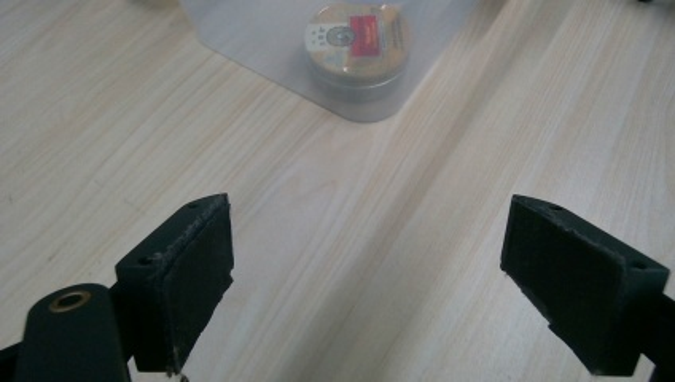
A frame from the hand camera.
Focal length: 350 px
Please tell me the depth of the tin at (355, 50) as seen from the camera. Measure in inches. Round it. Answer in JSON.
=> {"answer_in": 9}
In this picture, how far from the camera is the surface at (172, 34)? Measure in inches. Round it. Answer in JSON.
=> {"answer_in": 10}
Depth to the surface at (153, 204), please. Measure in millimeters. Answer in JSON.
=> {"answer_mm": 207}
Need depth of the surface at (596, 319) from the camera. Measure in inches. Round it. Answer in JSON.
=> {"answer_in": 3}
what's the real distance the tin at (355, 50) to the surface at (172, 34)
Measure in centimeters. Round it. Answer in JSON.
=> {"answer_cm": 15}
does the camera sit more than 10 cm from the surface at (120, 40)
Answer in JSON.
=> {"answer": true}
